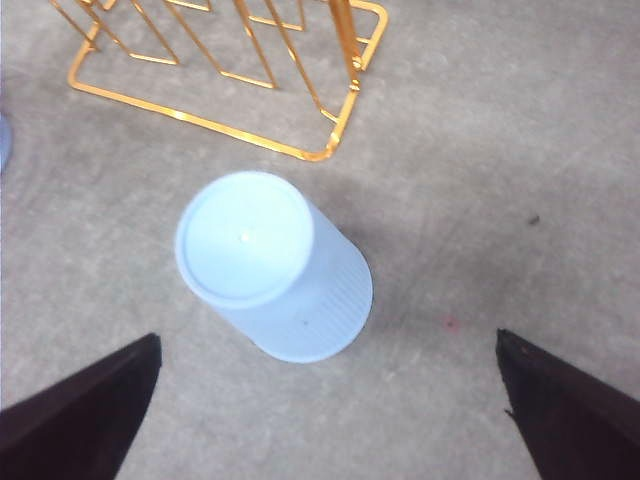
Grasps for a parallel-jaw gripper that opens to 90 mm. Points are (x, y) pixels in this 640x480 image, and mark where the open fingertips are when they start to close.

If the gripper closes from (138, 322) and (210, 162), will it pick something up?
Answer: No

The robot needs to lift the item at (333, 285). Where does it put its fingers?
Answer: [[217, 337], [341, 206]]

